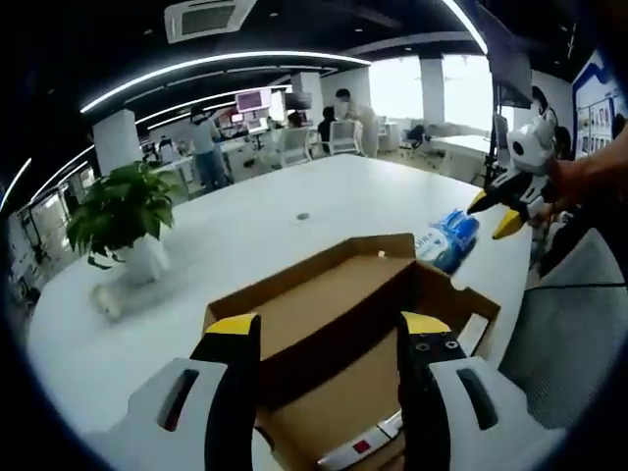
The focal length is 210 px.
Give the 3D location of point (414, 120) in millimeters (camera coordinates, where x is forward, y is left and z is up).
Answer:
(4248, -2240, 2639)

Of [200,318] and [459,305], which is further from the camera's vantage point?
[200,318]

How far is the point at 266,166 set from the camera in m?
2.82

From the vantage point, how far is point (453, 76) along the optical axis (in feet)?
10.31

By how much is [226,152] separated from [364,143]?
7.892ft

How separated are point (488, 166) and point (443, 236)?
814 millimetres

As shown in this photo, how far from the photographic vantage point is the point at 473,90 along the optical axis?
116.69 inches

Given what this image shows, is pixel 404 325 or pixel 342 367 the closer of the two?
pixel 404 325

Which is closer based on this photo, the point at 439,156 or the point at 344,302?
the point at 344,302

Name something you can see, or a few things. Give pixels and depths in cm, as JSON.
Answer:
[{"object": "open shoe box", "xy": [343, 324], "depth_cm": 22.6}, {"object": "wipes pack", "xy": [447, 238], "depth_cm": 35.1}]

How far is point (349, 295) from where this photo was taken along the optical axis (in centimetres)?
25.9

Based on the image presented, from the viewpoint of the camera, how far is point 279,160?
2.61m

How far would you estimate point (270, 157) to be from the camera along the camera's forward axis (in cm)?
271.5

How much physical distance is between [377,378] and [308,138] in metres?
2.81

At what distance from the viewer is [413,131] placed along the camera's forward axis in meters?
4.17

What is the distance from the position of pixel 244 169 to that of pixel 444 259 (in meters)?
3.15

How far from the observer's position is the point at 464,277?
34.0 centimetres

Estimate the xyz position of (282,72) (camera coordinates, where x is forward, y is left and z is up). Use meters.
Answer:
(5.194, 1.301, 4.983)
